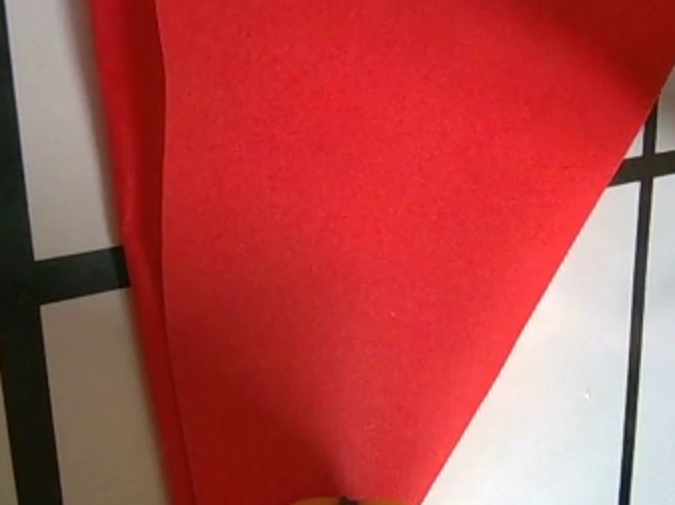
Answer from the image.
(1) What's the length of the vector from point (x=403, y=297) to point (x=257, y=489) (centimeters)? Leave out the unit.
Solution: 2.7
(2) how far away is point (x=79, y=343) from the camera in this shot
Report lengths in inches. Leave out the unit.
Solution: 2.8
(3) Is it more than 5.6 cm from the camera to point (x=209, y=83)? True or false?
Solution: True.
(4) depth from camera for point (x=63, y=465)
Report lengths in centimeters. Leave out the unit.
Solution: 7.3
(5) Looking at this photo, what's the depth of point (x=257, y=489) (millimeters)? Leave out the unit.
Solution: 86
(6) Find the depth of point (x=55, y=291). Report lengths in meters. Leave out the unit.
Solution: 0.070
